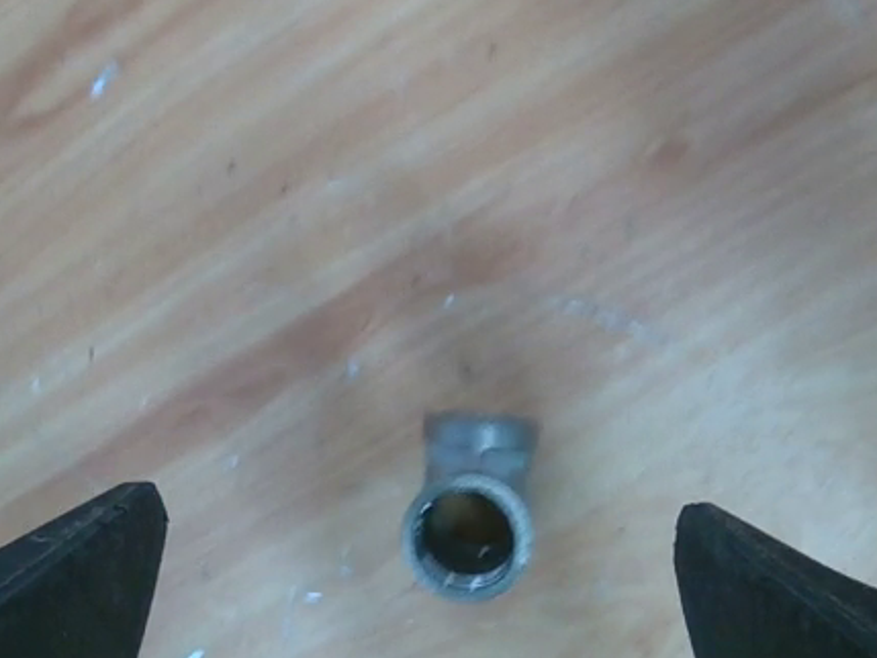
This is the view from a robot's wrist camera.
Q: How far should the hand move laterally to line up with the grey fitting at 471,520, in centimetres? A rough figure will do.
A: Roughly 1 centimetre right for the grey fitting at 471,520.
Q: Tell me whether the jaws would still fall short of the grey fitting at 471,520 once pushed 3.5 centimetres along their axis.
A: no
